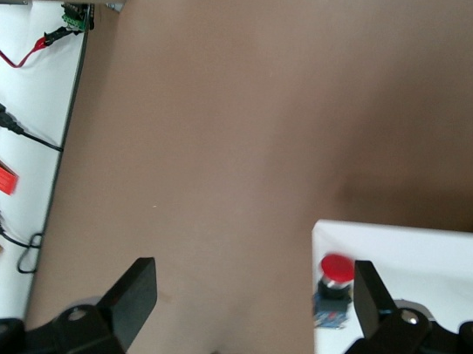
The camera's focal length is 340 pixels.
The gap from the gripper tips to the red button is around 16.8 centimetres.
